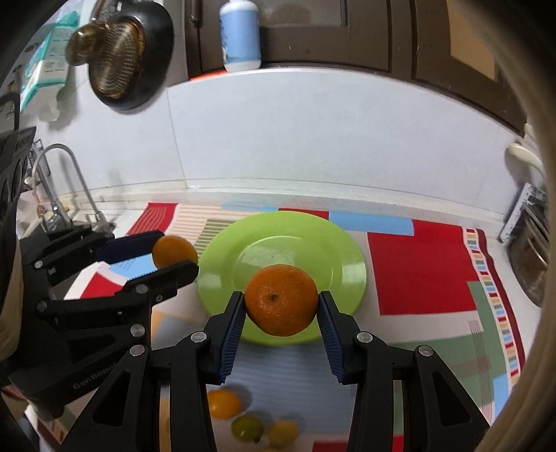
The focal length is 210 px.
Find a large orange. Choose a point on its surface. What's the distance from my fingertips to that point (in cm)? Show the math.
Where the fingertips would meet: pixel (283, 298), depth ≈ 12.9 cm
Large orange: pixel (281, 298), depth ≈ 9.9 cm
Forward = object depth − fingertip depth = 9.9 − 12.9 = -3.0 cm
Right of the fingertips ≈ -0.1 cm
Down from the fingertips ≈ -0.8 cm
Straight-line distance = √(forward² + right² + down²) = √((-3.0)² + (-0.1)² + (-0.8)²) = 3.1 cm
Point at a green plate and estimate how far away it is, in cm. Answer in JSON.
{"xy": [222, 264], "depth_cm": 28.0}
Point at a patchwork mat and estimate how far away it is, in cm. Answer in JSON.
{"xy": [423, 274], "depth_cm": 26.4}
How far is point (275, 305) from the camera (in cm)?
9.9
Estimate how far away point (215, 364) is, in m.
0.062
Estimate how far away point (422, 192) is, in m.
0.317
